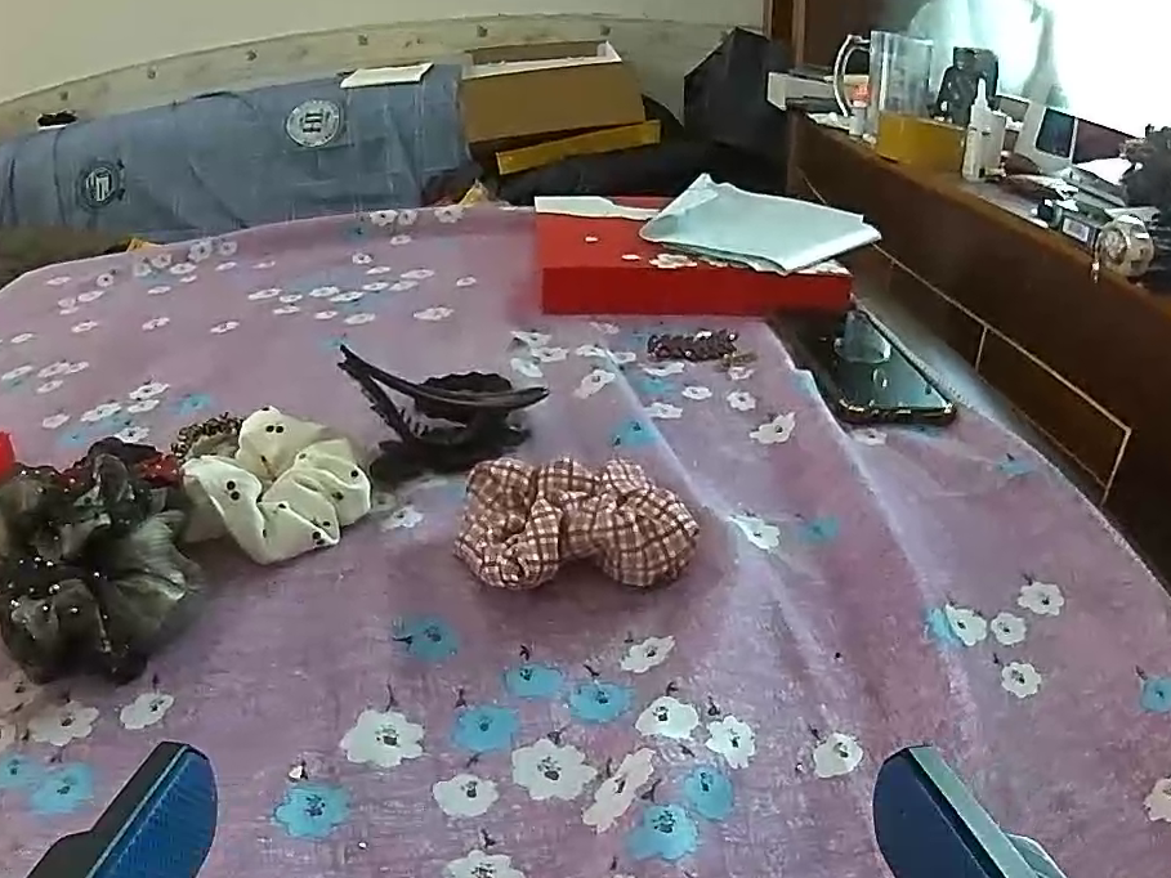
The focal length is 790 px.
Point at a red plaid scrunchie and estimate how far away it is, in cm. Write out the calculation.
Location: (535, 518)
Opposite edges: (461, 523), (697, 523)
Size in the image = 697 - 461 = 236 px
Real size: about 9.3 cm
Depth = focal length * real size / size in the image = 790 * 9.3 / 236 = 31.1 cm
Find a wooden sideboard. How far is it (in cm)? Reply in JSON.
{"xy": [1143, 390], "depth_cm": 45.4}
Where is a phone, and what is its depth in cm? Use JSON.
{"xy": [865, 372], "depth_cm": 46.2}
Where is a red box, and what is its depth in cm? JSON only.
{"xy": [599, 268], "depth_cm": 53.7}
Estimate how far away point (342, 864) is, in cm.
20.9
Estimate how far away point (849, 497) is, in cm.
34.4
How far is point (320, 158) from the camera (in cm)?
158.0
